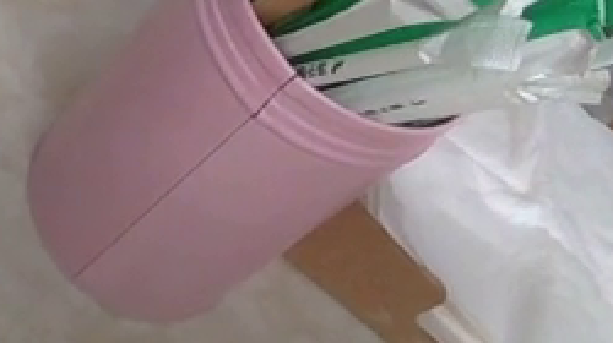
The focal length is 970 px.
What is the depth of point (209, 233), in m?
0.340
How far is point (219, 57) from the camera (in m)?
0.294
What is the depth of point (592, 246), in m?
0.506
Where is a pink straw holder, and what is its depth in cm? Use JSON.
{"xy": [187, 175], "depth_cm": 32.3}
